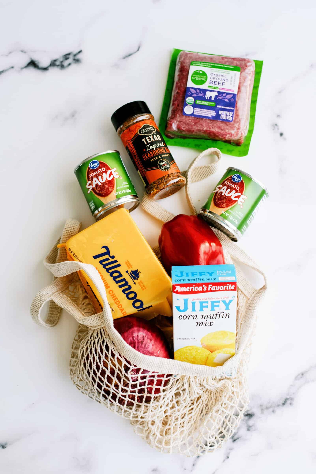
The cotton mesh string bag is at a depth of 28.7 inches.
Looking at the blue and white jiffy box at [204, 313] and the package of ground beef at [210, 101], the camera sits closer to the blue and white jiffy box.
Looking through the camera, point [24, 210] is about 33.7 inches away.
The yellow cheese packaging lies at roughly 29.8 inches from the camera.
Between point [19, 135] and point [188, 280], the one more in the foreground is point [188, 280].
